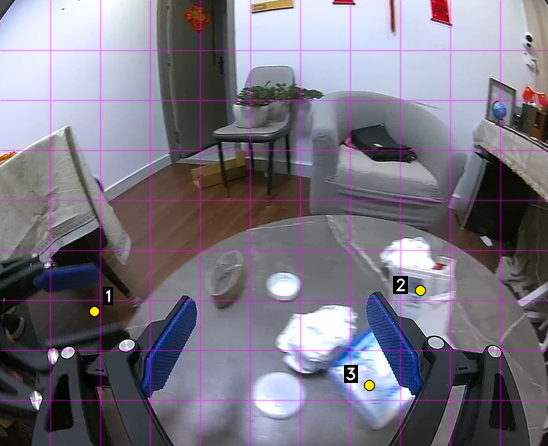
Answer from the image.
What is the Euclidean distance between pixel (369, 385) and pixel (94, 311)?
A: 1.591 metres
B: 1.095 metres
B
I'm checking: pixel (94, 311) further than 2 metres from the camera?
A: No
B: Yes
A
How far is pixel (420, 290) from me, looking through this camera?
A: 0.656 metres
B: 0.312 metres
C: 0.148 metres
C
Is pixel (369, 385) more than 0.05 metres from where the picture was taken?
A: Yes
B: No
A
